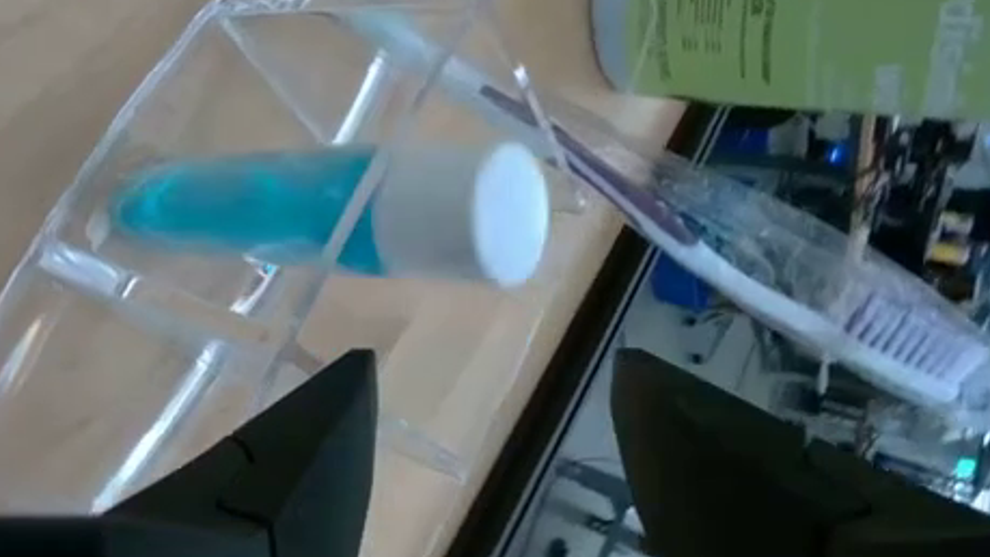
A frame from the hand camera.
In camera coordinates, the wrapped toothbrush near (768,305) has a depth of 0.161 metres.
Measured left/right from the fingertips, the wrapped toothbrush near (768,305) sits 0.069 metres to the right.
